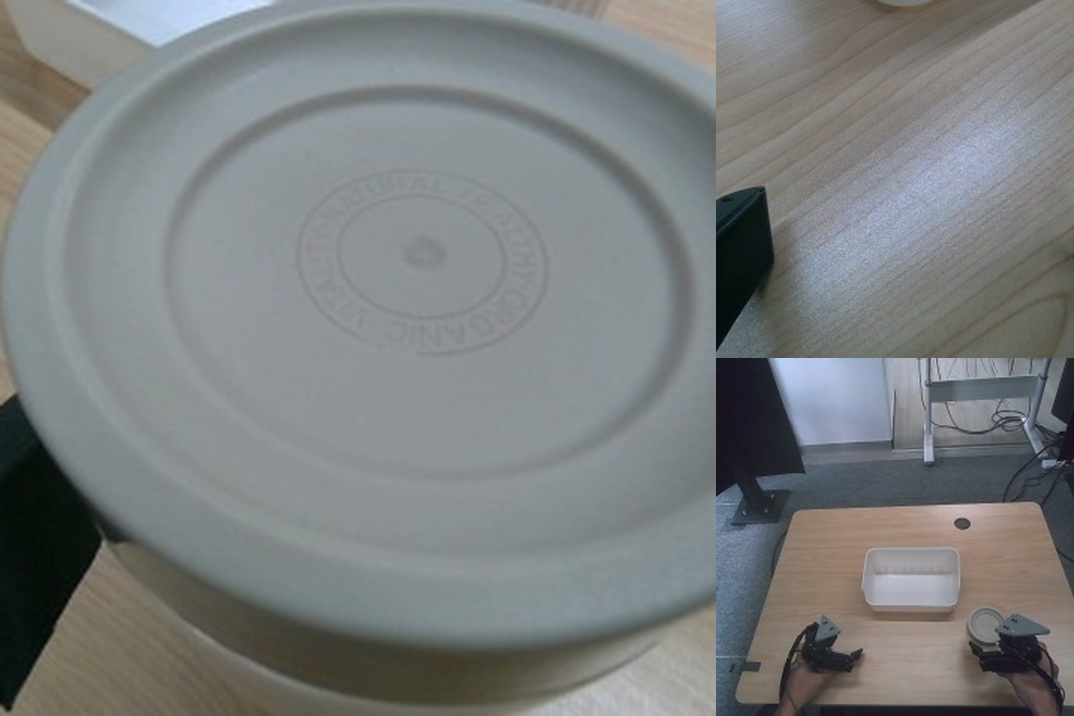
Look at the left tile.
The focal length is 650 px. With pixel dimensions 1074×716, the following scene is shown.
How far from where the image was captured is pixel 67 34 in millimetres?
243

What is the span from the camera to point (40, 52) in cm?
26.9

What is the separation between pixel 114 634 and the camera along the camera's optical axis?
0.153 m

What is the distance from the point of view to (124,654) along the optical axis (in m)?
0.151

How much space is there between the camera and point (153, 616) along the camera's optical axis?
15.6 centimetres

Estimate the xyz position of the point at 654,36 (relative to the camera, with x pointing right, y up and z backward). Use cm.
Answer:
(15.2, 16.4, -33.5)

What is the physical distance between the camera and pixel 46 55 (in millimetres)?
268

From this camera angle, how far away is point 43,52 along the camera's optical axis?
268mm

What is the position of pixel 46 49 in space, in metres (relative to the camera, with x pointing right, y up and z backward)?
(-0.131, 0.129, -0.265)

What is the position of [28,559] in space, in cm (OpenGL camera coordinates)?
(-3.7, -2.2, -7.0)

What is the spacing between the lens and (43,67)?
289mm

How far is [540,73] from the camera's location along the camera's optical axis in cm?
8.9
